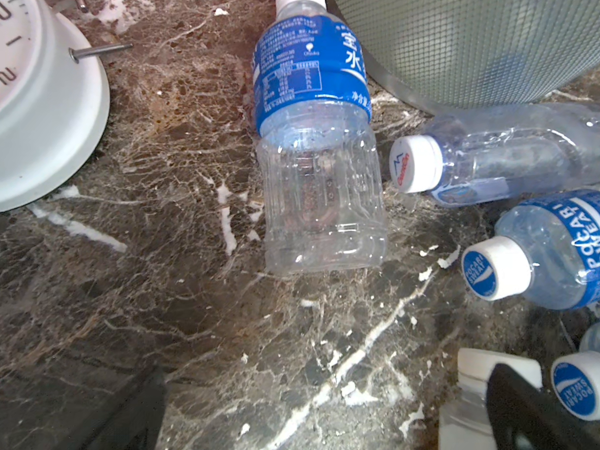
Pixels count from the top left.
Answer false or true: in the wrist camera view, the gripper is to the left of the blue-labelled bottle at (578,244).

True.

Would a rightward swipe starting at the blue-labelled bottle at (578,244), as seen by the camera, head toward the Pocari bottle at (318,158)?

No.

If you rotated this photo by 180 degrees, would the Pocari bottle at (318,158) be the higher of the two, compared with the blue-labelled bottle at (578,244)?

No.

